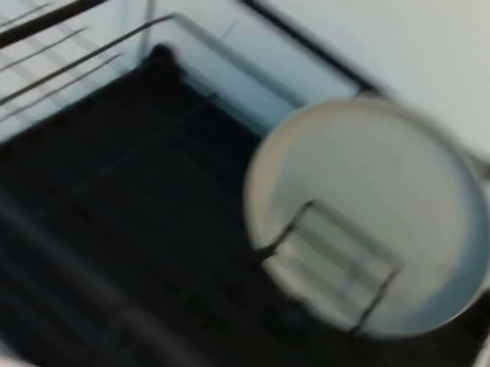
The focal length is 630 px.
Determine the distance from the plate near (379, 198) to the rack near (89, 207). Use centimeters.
The distance of the plate from the rack is about 23.3 cm.
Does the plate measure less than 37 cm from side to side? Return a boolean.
True
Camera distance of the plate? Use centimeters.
The image puts the plate at a depth of 51.2 cm.
